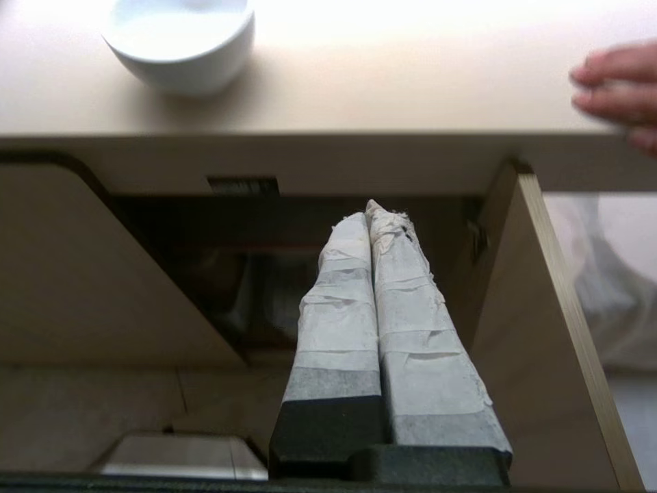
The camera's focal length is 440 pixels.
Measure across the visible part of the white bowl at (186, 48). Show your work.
Real size ≈ 9.7 cm
Opposite edges: (111, 48), (250, 48)
Size in pixels = 250 - 111 = 139 px
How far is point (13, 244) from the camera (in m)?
0.524
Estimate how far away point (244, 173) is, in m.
0.401
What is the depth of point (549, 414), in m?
0.347
